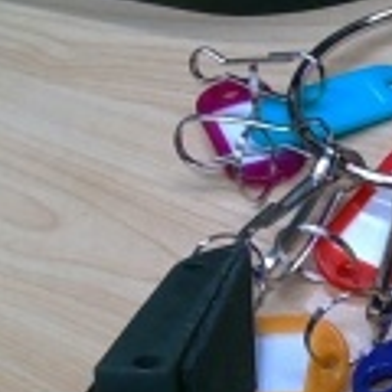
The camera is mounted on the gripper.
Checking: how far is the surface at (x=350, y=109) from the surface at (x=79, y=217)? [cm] As the crow flies, the surface at (x=350, y=109) to the surface at (x=79, y=217) is 7.4 centimeters.
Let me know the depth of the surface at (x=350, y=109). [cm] The camera sees the surface at (x=350, y=109) at a depth of 18.5 centimeters.
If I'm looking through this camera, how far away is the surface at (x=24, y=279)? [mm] The surface at (x=24, y=279) is at a depth of 182 millimeters.
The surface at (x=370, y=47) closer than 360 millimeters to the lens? Yes.
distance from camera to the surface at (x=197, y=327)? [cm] In camera coordinates, the surface at (x=197, y=327) has a depth of 8.0 centimeters.
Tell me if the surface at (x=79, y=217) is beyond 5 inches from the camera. Yes.
